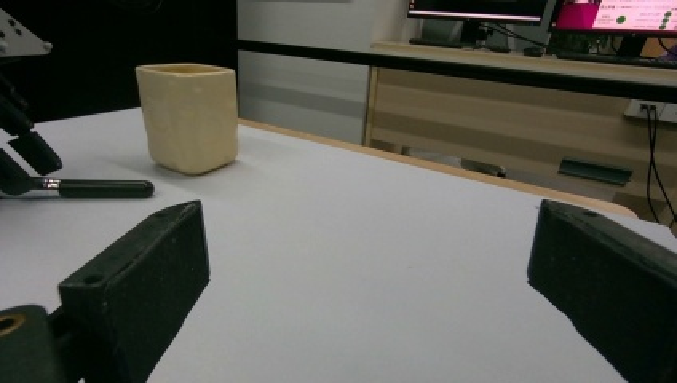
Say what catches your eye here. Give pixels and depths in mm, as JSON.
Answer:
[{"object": "brush handle", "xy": [104, 189], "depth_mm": 324}]

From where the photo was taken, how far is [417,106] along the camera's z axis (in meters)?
1.50

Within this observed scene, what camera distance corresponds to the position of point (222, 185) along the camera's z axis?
374 millimetres

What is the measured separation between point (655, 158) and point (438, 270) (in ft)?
4.45

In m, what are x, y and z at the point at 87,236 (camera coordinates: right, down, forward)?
(-0.197, 0.036, 0.271)

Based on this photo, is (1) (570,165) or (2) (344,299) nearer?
(2) (344,299)

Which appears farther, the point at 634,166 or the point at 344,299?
the point at 634,166

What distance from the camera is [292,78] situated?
1.69 meters

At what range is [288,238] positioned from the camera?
291 mm

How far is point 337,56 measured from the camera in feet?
4.08

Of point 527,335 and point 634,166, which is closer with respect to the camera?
point 527,335

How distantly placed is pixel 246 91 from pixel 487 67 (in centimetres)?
124.2

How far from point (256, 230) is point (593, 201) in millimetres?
444

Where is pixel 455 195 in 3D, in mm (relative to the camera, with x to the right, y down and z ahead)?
(135, 5, 396)

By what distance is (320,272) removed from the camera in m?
0.25

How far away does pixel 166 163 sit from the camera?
0.39 metres

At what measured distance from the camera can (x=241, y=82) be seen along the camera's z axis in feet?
6.01

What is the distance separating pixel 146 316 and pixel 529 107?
1.49 meters
